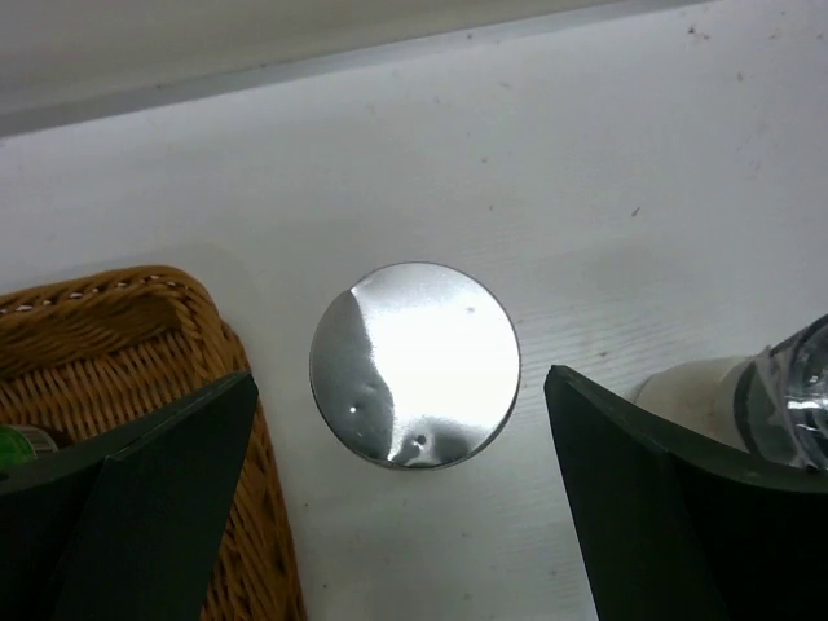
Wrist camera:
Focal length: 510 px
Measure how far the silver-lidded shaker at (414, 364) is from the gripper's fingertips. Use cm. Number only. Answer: 1.4
